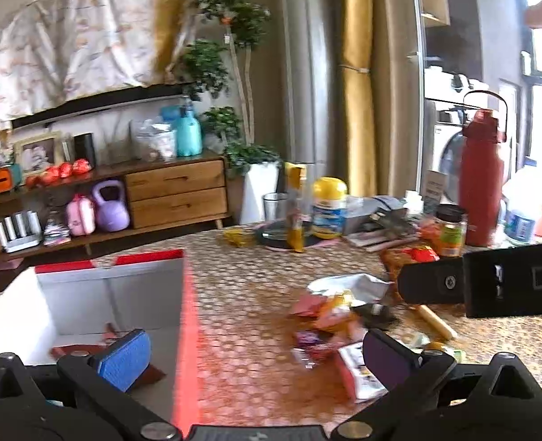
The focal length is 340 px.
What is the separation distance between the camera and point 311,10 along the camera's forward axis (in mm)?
1441

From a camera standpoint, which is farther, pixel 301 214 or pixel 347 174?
pixel 347 174

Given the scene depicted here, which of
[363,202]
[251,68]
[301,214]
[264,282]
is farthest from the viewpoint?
[251,68]

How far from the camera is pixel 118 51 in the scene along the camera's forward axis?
142.7cm

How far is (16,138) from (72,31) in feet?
2.192

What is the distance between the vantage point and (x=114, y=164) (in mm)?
1653

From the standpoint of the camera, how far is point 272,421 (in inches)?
9.92

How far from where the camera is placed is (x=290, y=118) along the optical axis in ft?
5.625

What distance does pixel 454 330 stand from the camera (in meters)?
0.346

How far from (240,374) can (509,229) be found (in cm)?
53.6

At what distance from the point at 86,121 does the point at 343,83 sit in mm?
1372

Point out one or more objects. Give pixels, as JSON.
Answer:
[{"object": "brown snack bag", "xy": [80, 350]}, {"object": "glass", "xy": [274, 206]}, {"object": "white packet", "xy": [358, 375]}, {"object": "red-and-white box", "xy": [190, 311]}]

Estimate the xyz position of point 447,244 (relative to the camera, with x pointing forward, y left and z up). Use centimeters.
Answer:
(50.9, -29.7, -3.5)

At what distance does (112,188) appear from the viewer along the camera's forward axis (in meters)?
1.519

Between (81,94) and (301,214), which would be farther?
(81,94)

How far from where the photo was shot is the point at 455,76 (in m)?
1.578

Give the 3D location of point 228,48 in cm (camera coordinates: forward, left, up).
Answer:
(156.9, 20.8, 89.4)

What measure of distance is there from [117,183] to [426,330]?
1.514m
